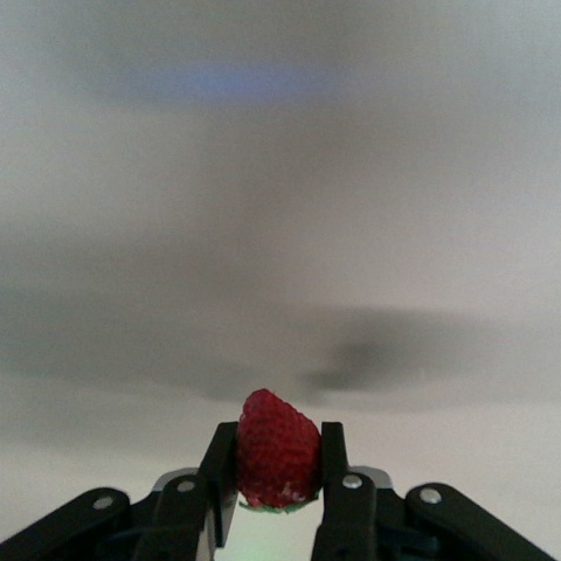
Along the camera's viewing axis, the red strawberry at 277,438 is 13 centimetres out.
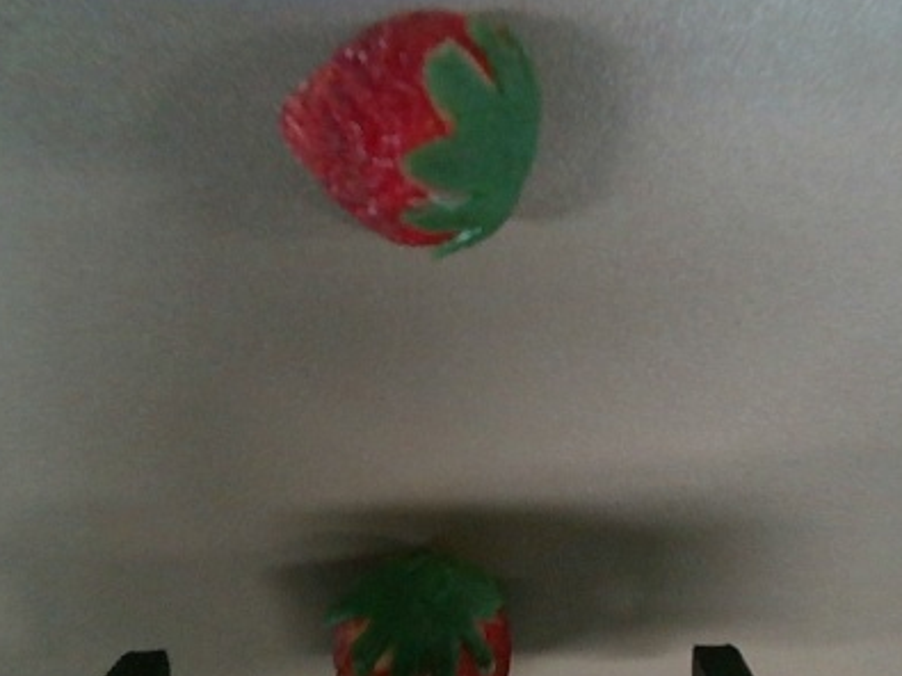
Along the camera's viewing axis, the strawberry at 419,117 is 11 centimetres out.
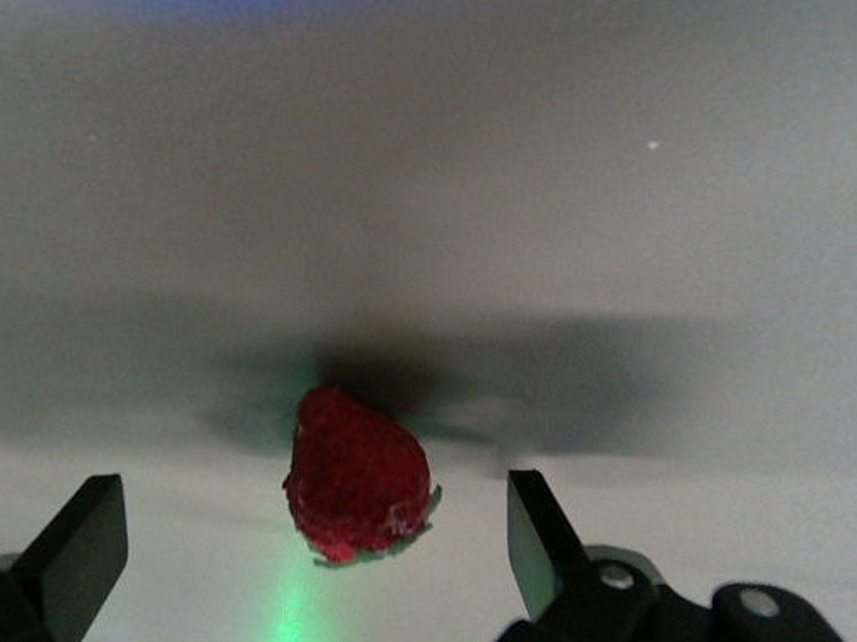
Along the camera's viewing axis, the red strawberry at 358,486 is 13 centimetres out.
